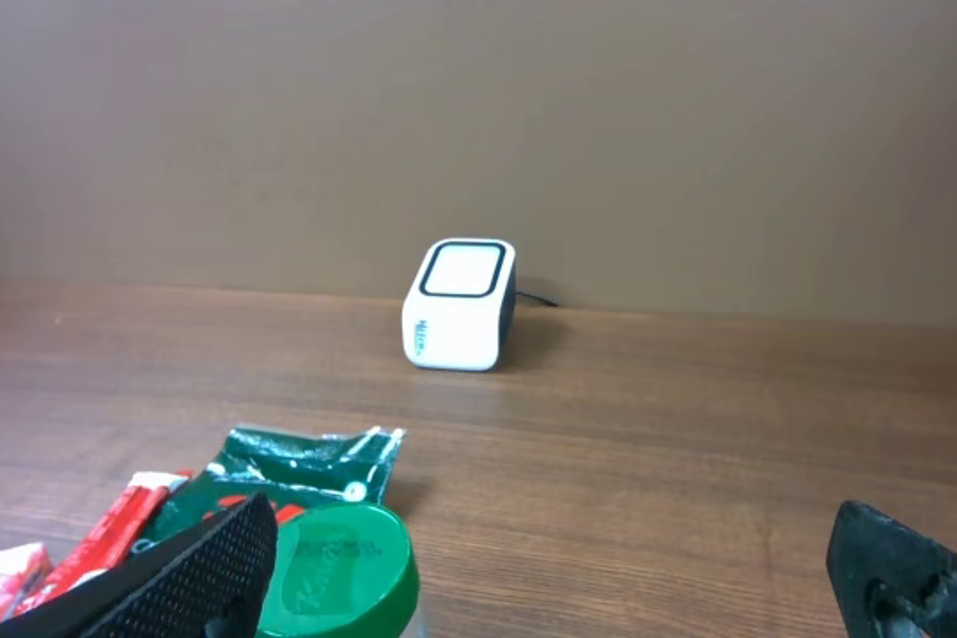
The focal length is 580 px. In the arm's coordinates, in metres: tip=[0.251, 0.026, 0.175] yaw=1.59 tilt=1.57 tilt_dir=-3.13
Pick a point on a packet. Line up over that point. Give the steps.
Packet: pixel (332, 468)
Going straight down, the gripper lands: below the picture
Error right in the picture ≈ -0.143 m
Error up in the picture ≈ 0.219 m
Picture right, in the arm's axes = (cos(yaw), sin(yaw)) = (cos(1.59), sin(1.59)) = (-0.019, 1.000)
Picture up, in the arm's axes = (-sin(yaw), cos(yaw)) = (-1.000, -0.019)
Move = error right × picture right + error up × picture up = -0.143 × (-0.019, 1.000) + 0.219 × (-1.000, -0.019) = (-0.216, -0.147) m
Goal = tip + move = (0.251, 0.026) + (-0.216, -0.147) = (0.035, -0.121) m
Distance to move = √((-0.216)² + (-0.147)²) = 0.261 m
Lined up already (within 0.02 m)? 0.261 ≥ 0.02, so no
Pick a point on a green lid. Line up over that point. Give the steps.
Green lid: pixel (342, 591)
Going straight down, the gripper lands: below the picture
Error right in the picture ≈ -0.080 m
Error up in the picture ≈ 0.080 m
Picture right, in the arm's axes = (cos(yaw), sin(yaw)) = (cos(1.59), sin(1.59)) = (-0.019, 1.000)
Picture up, in the arm's axes = (-sin(yaw), cos(yaw)) = (-1.000, -0.019)
Move = error right × picture right + error up × picture up = -0.080 × (-0.019, 1.000) + 0.080 × (-1.000, -0.019) = (-0.078, -0.082) m
Goal = tip + move = (0.251, 0.026) + (-0.078, -0.082) = (0.173, -0.056) m
Distance to move = √((-0.078)² + (-0.082)²) = 0.113 m
Lined up already (within 0.02 m)? 0.113 ≥ 0.02, so no
